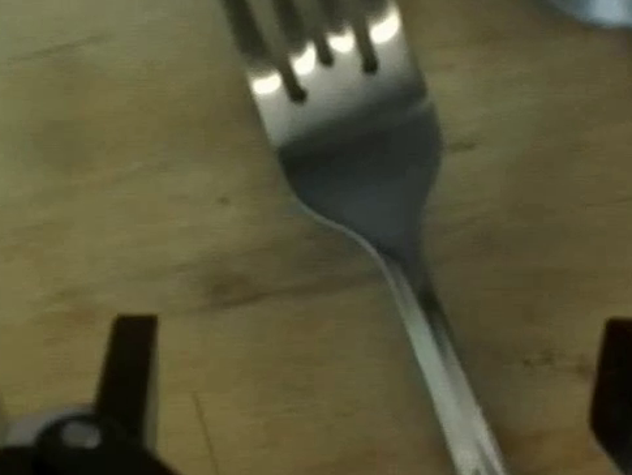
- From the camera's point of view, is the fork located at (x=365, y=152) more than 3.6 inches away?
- Yep.
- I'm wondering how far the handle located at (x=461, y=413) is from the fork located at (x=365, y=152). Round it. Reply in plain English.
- About 2 inches.
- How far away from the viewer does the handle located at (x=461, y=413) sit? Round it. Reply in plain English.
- Estimated at 7 inches.
